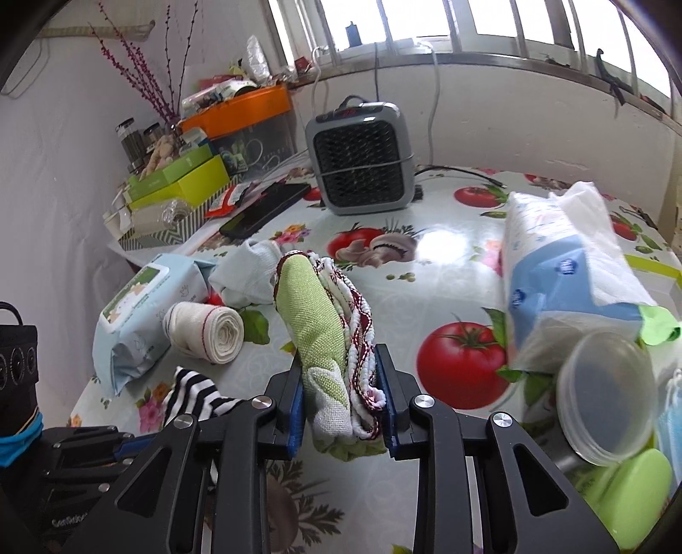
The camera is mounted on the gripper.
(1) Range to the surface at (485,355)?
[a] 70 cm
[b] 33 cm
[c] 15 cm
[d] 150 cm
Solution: [c]
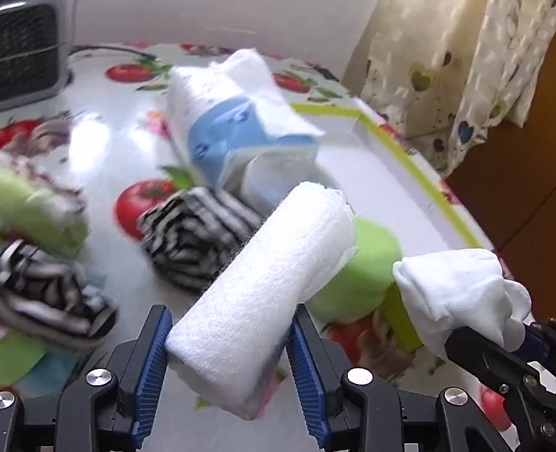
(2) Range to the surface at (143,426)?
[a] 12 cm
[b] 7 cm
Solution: [b]
